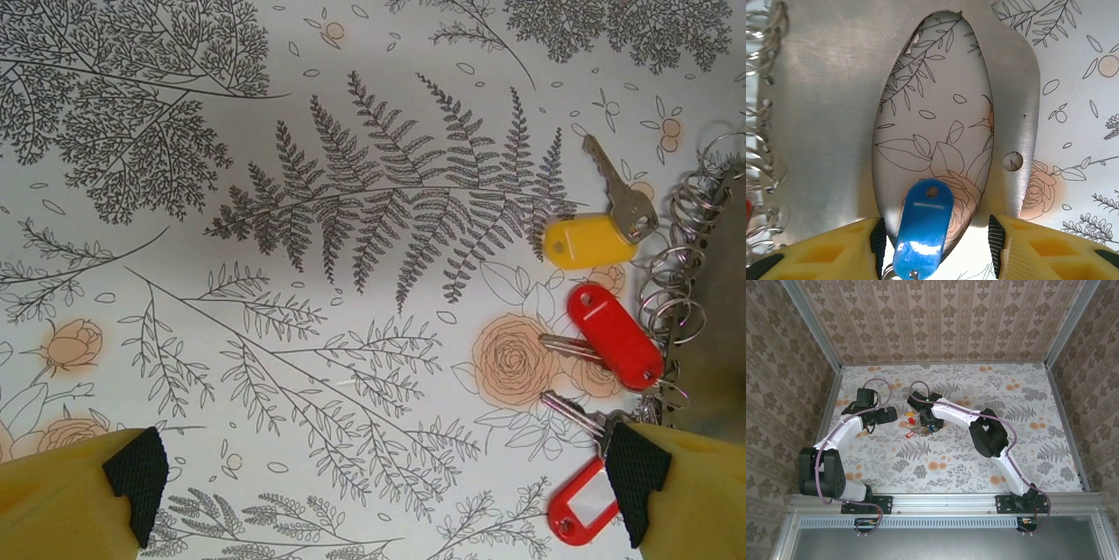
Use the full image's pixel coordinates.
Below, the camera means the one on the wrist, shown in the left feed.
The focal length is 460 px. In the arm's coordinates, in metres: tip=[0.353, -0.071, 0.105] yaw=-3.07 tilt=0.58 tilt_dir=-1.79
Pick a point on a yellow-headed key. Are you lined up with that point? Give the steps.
Yellow-headed key: at (589, 241)
Going straight down, the gripper lands at: (342, 390)
Offset right in the picture ≈ 0.106 m
Offset up in the picture ≈ 0.061 m
Picture right, in the arm's axes = (cos(yaw), sin(yaw)) = (cos(-3.07), sin(-3.07)) = (-0.997, -0.072)
Picture up, in the arm's axes = (-sin(yaw), cos(yaw)) = (0.072, -0.997)
Move = offset right × picture right + offset up × picture up = 0.106 × (-0.997, -0.072) + 0.061 × (0.072, -0.997) = (-0.101, -0.068) m
Target = tip + move = (0.353, -0.071) + (-0.101, -0.068) = (0.252, -0.139) m
Distance to move = √((-0.101)² + (-0.068)²) = 0.122 m
Lined up (within 0.02 m)? 0.122 ≥ 0.02, so no
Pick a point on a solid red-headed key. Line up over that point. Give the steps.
Solid red-headed key: at (614, 333)
Going straight down, the gripper lands at: (342, 390)
Offset right in the picture ≈ 0.114 m
Offset up in the picture ≈ 0.021 m
Picture right, in the arm's axes = (cos(yaw), sin(yaw)) = (cos(-3.07), sin(-3.07)) = (-0.997, -0.072)
Picture up, in the arm's axes = (-sin(yaw), cos(yaw)) = (0.072, -0.997)
Move = offset right × picture right + offset up × picture up = 0.114 × (-0.997, -0.072) + 0.021 × (0.072, -0.997) = (-0.112, -0.029) m
Target = tip + move = (0.353, -0.071) + (-0.112, -0.029) = (0.241, -0.100) m
Distance to move = √((-0.112)² + (-0.029)²) = 0.116 m
Already lined up (within 0.02 m)? 0.116 ≥ 0.02, so no
